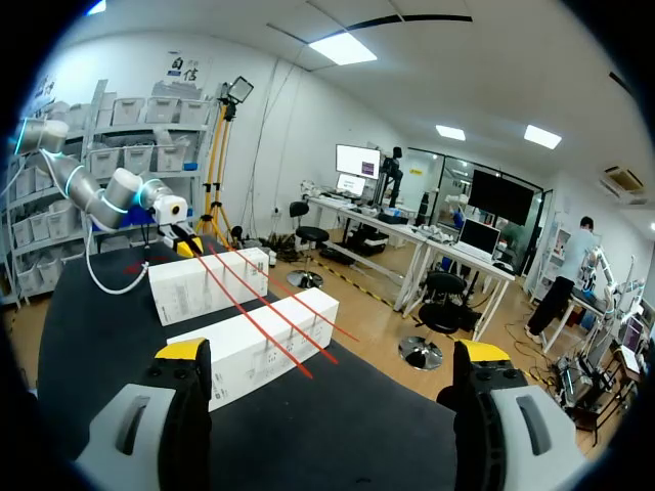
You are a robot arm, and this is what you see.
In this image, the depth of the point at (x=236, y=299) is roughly 0.5 m.
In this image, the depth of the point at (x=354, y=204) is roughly 2.4 m.
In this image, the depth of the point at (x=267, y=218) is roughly 3.0 m.
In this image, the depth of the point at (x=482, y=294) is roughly 2.7 m.
